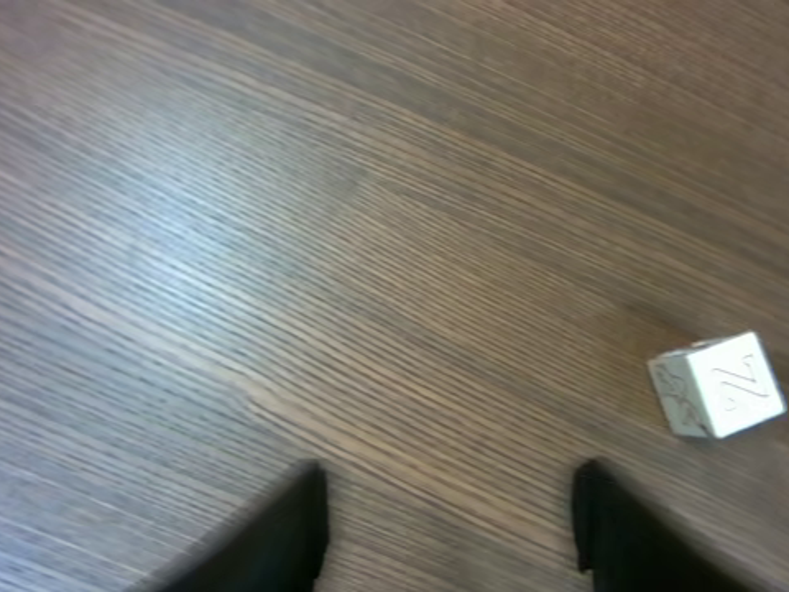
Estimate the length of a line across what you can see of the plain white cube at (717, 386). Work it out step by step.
True span ≈ 4.0 cm
Endpoints: (662, 408), (768, 366)
Apparent span = √((768 - 662)² + (408 - 366)²) = 114 px
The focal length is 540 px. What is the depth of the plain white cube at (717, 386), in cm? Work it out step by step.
Distance = focal length × true span / apparent span = 540 × 4.0 / 114 = 18.9 cm
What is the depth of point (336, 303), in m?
0.199
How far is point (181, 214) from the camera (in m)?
0.196
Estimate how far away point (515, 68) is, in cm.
23.7
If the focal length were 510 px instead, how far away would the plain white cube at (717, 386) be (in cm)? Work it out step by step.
Distance = focal length × true span / apparent span = 510 × 4.0 / 114 = 17.9 cm
